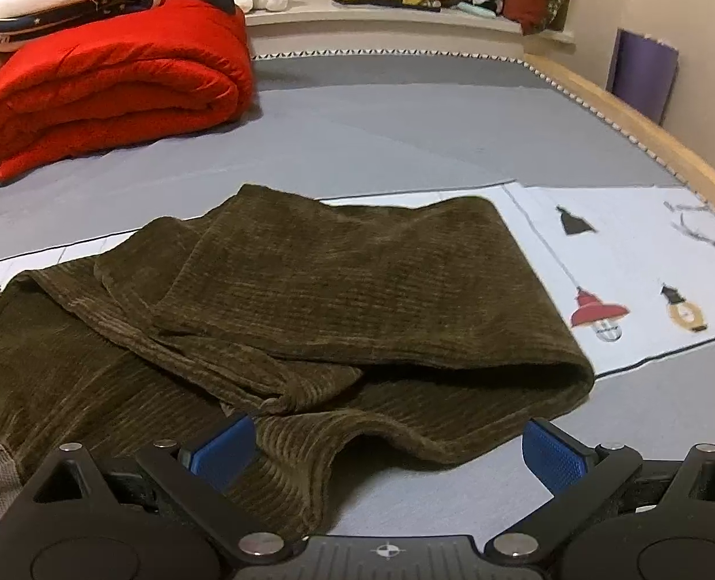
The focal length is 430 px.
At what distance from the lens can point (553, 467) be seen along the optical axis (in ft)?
0.318

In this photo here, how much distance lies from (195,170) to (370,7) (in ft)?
3.451

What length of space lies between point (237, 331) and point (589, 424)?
0.281 meters

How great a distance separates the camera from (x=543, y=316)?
0.339 meters

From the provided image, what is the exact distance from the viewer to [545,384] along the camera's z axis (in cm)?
31.3

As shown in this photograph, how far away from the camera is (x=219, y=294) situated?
347 millimetres

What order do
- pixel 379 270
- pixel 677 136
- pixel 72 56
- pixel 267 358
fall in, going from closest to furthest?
pixel 267 358 < pixel 379 270 < pixel 72 56 < pixel 677 136

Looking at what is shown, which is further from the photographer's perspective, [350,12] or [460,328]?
[350,12]

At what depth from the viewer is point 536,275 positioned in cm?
38.7

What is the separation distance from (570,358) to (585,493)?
0.264 m

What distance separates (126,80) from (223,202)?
360mm

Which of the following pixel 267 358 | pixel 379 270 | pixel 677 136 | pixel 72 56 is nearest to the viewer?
pixel 267 358

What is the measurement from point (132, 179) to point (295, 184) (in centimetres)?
28.2

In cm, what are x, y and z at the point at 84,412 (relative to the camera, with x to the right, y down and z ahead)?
(-21.7, 9.1, 27.8)

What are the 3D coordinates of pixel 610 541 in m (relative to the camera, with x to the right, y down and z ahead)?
(0.038, 0.038, 0.048)

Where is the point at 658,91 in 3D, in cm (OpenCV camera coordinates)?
(91.6, -64.9, 99.5)

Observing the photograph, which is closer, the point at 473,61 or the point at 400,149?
the point at 400,149

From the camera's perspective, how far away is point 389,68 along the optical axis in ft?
3.442

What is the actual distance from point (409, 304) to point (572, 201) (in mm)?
342

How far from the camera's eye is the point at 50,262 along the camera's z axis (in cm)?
45.4

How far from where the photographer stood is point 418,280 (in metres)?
0.368

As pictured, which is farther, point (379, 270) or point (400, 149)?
point (400, 149)

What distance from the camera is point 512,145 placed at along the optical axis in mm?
671
